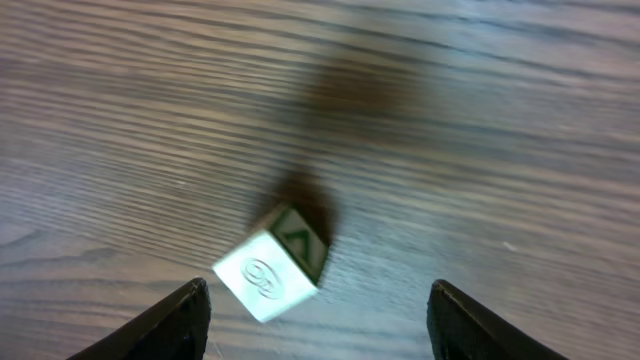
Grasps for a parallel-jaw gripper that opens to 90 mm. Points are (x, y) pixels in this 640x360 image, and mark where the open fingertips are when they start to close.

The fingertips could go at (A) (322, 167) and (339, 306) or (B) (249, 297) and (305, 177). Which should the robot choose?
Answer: B

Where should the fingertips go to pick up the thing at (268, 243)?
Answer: [[225, 251], [306, 193]]

